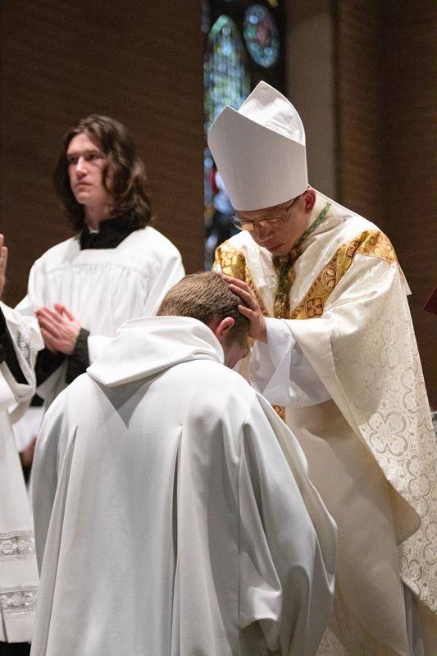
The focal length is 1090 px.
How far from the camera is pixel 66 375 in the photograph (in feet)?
15.4

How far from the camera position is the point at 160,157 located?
698cm

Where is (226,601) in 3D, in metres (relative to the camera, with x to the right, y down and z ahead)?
(0.02, 0.62, 2.47)

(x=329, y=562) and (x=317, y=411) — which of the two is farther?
(x=317, y=411)

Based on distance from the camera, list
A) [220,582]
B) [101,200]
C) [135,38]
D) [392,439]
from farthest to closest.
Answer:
[135,38]
[101,200]
[392,439]
[220,582]

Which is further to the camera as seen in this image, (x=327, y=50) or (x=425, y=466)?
(x=327, y=50)

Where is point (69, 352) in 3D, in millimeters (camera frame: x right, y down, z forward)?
(-626, 101, 4578)

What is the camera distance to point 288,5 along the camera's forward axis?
8219mm

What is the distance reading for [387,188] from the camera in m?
8.11

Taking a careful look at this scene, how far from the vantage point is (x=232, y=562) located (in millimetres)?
2480

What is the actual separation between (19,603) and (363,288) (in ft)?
5.54

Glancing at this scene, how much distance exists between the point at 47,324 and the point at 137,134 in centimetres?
254

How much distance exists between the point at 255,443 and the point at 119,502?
0.35 metres

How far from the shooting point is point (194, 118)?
7258mm

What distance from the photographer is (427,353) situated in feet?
25.0

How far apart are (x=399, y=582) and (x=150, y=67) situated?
4363 millimetres

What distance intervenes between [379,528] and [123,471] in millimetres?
1268

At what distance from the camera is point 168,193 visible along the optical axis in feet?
22.9

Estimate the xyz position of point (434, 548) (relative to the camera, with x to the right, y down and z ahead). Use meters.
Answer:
(0.72, 0.74, 3.63)

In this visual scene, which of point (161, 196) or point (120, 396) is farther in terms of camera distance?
point (161, 196)

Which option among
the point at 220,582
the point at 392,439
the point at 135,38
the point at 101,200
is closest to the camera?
the point at 220,582

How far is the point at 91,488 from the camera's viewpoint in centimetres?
255

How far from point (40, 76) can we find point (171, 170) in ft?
3.70
